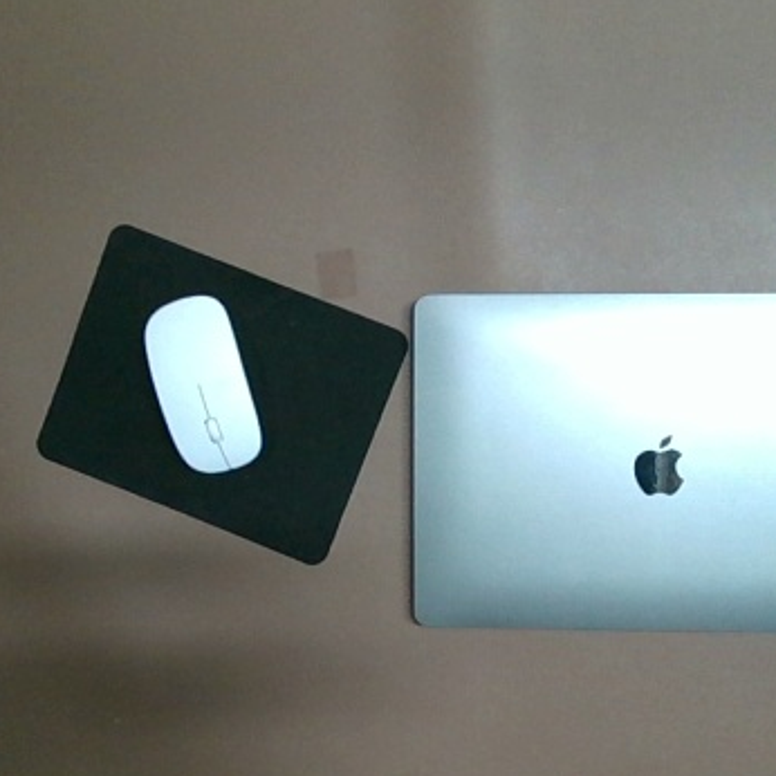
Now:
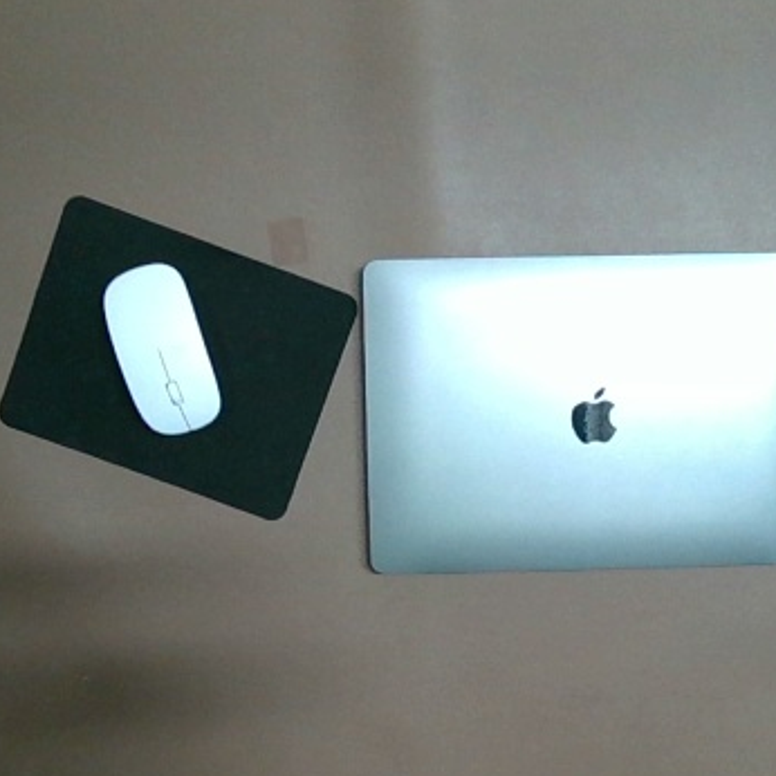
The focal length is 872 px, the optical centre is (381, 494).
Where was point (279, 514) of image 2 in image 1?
[319, 559]
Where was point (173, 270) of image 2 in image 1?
[217, 302]
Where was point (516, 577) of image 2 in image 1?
[570, 635]
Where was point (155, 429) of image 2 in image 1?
[194, 467]
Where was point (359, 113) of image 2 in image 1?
[415, 140]
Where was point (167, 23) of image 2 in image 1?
[218, 47]
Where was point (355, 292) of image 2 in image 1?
[406, 329]
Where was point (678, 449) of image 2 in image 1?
[751, 504]
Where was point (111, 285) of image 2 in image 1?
[153, 318]
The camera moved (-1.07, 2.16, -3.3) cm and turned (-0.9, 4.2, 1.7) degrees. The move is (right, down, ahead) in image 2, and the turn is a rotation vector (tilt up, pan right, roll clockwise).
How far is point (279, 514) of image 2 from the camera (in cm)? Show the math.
Match in image 1: (319, 559)
Lens distortion: small
Corrected for the turn = (319, 559) rotated by (0.9, -4.2, -1.7) degrees = (256, 548)
Shift in y = 548 - 514 = 34 px
Pixels from centre = 548 - 494 = 54 px
Depth = (focal length · move down - pixels from centre · move ahead) / shift = (872 · 2.16 - 54 · (-3.3)) / 34 = (1883.52 - (-178.2)) / 34 = 2061.72 / 34 = 60.6 cm
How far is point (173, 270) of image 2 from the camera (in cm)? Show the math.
Match in image 1: (217, 302)
Lens distortion: small
Corrected for the turn = (217, 302) rotated by (0.9, -4.2, -1.7) degrees = (143, 290)
Shift in x = 143 - 173 = -30 px
Pixels from centre = 143 - 381 = -238 px
Depth = (focal length · move right - pixels from centre · move ahead) / shift = (872 · (-1.07) - (-238) · (-3.3)) / (-30) = (-933.04 - 785.4) / (-30) = -1718.44 / (-30) = 57.3 cm
